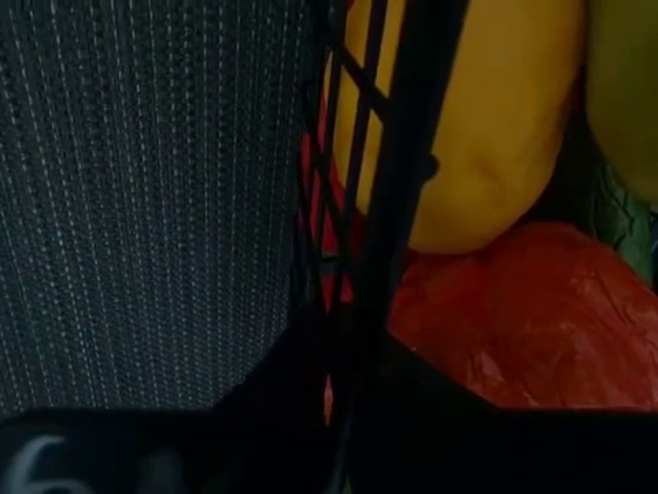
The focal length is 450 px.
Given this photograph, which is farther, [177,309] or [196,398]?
[196,398]

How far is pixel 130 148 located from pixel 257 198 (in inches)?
2.72

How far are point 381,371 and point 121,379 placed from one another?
0.247 metres

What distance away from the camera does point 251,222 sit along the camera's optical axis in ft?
0.809

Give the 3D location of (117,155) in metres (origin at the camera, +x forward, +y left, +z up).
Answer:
(0.197, 0.098, 0.042)

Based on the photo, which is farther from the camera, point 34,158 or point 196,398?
point 196,398

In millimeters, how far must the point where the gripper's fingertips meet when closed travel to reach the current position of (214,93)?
140

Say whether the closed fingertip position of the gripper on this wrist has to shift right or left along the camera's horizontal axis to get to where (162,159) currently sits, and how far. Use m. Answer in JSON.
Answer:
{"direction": "left", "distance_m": 0.081}

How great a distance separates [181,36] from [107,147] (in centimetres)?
5.9

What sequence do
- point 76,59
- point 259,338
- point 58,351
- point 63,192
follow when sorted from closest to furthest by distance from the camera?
point 76,59
point 63,192
point 58,351
point 259,338

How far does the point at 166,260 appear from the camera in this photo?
0.237 m

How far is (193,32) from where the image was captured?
0.185m

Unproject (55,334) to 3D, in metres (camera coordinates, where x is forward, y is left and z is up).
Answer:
(0.232, 0.151, -0.048)

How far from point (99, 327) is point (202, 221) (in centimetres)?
8.6

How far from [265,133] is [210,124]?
2.8 cm

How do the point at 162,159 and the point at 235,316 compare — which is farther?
the point at 235,316

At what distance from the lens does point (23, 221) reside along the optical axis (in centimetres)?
19.5

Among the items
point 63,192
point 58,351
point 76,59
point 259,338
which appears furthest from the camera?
point 259,338

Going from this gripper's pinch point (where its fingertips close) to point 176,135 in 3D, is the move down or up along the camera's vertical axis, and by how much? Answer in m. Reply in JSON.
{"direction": "up", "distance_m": 0.073}

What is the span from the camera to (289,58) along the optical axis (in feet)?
0.680

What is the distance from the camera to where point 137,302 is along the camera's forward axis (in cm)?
24.3

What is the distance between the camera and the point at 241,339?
29.0 cm

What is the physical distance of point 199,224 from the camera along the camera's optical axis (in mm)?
234

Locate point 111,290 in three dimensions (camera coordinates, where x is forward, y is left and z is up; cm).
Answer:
(23.2, 11.9, -2.4)

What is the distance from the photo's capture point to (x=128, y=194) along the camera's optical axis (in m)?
0.209

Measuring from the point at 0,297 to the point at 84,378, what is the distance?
0.239 ft

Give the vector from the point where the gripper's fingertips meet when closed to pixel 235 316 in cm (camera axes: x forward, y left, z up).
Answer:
(16.8, 6.1, -2.4)
